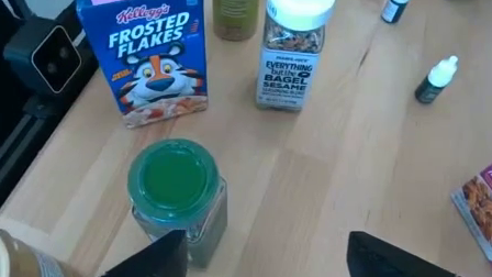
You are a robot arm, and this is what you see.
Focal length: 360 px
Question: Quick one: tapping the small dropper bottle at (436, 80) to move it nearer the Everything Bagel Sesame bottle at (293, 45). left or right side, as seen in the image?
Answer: right

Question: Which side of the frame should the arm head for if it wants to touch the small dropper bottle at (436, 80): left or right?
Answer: right

